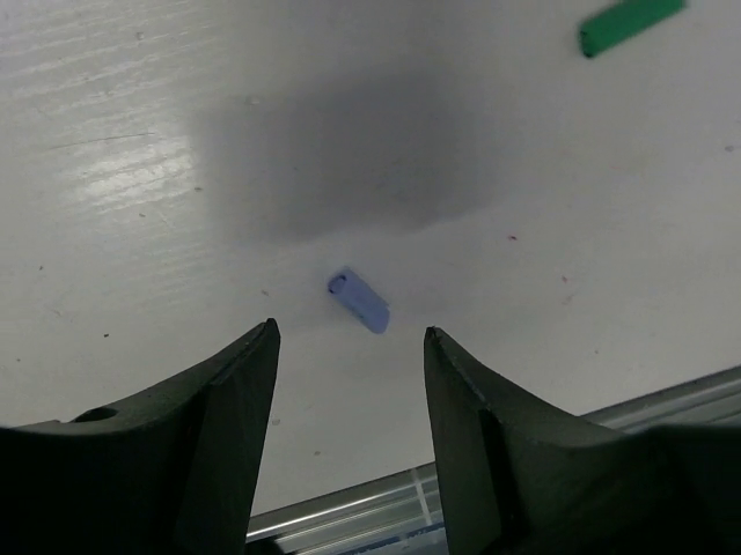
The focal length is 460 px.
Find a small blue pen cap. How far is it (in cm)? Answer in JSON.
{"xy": [353, 294], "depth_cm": 19.3}
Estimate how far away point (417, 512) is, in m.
0.319
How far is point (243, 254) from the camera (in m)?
0.177
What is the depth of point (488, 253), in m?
0.202
